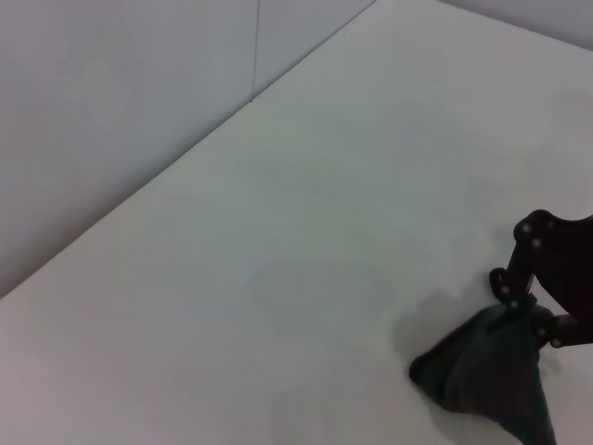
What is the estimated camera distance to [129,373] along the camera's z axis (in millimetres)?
358

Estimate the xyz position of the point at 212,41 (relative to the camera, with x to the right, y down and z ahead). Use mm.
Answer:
(-66, -157, 483)

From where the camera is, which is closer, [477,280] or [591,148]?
[477,280]

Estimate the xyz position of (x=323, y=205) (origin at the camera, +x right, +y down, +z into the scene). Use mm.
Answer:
(29, -17, 485)

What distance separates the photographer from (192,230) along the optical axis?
17.65 inches

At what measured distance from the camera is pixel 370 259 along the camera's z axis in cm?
44.8

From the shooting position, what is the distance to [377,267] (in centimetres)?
44.3

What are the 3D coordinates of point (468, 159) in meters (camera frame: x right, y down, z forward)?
(0.174, -0.064, 0.554)

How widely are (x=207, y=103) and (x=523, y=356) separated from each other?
1.110ft

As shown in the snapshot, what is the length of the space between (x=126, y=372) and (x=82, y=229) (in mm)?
144

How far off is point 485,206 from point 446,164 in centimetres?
6.0

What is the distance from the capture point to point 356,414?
355 mm

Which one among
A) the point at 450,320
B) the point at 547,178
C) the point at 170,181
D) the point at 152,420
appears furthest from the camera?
the point at 547,178

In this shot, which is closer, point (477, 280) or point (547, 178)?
point (477, 280)

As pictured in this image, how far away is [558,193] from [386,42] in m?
0.293

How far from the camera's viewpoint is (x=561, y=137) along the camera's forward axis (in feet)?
1.961

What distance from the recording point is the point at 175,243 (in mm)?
437

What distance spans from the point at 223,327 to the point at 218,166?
17.1 cm

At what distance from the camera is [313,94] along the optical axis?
1.981 feet

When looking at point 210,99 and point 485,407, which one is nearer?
point 485,407

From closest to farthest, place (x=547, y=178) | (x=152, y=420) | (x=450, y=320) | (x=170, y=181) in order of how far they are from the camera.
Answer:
(x=152, y=420) → (x=450, y=320) → (x=170, y=181) → (x=547, y=178)

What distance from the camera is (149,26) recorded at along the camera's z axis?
40.8 cm

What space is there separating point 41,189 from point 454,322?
30.7cm
